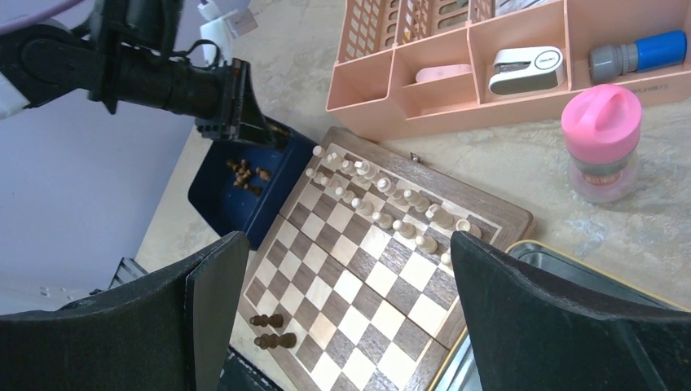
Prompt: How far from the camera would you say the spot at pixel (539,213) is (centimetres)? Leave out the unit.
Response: 33.1

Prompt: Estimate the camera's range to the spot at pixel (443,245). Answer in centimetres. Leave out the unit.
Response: 34.8

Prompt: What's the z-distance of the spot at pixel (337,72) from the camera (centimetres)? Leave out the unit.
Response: 42.6

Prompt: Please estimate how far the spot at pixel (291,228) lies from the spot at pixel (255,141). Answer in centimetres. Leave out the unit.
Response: 12.5

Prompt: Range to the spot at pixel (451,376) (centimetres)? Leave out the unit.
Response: 30.0

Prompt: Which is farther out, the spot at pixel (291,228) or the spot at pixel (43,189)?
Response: spot at pixel (43,189)

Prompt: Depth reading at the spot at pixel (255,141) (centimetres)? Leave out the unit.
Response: 47.1

